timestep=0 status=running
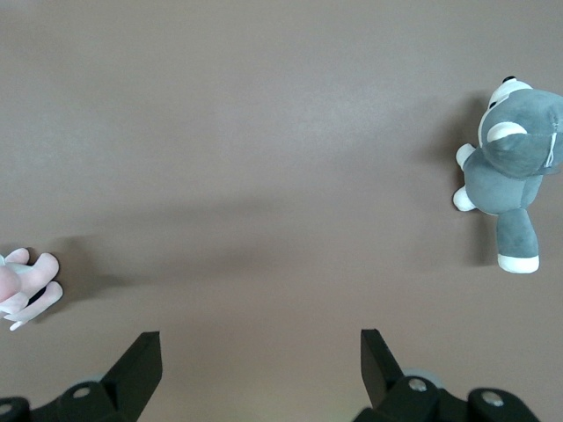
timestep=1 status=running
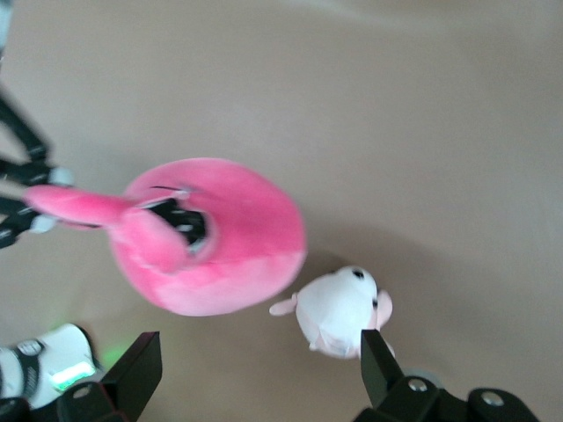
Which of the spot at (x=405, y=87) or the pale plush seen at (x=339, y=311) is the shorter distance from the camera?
the pale plush seen at (x=339, y=311)
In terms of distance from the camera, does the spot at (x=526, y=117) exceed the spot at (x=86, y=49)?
nope
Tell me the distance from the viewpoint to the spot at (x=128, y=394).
11.8 centimetres
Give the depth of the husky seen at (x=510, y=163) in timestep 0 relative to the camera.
44.4 centimetres
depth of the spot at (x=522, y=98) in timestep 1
45.5 centimetres
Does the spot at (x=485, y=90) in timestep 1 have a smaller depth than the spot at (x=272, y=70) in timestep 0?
yep
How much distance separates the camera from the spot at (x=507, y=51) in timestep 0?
53.8 centimetres
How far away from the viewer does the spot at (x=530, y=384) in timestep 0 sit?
63.7 centimetres
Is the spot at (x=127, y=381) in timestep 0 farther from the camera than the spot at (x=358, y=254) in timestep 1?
nope
